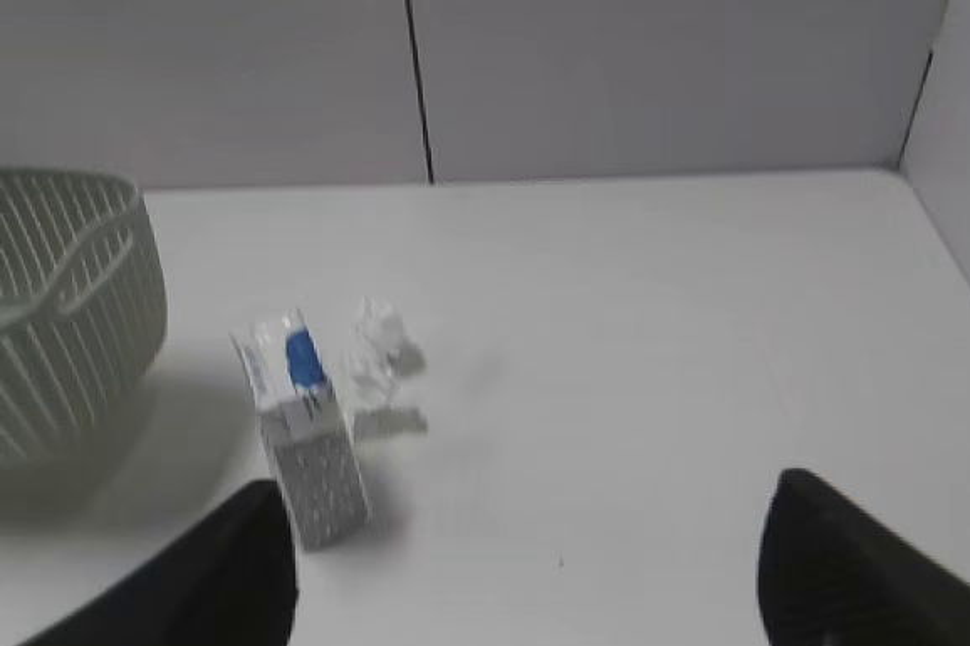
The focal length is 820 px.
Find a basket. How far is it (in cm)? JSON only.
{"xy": [84, 309], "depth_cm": 38.7}
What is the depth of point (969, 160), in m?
0.565
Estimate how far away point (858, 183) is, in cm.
65.1
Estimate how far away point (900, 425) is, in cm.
47.3
